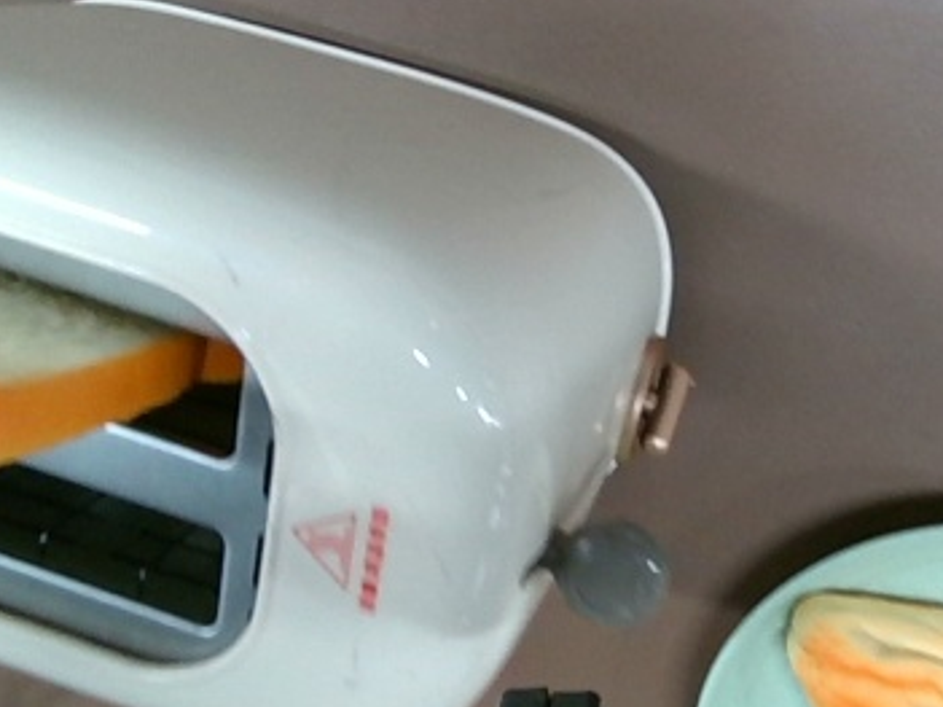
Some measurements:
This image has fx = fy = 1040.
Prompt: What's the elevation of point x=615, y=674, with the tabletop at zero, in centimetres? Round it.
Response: about 0 cm

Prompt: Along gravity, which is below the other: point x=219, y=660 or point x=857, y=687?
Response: point x=857, y=687

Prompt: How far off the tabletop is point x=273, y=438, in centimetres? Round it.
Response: about 16 cm

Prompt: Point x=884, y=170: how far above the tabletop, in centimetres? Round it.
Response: about 0 cm

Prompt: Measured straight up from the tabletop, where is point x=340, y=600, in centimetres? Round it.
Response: about 16 cm

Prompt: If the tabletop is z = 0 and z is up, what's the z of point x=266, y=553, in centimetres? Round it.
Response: about 16 cm

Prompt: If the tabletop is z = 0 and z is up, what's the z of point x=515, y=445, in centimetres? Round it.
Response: about 15 cm

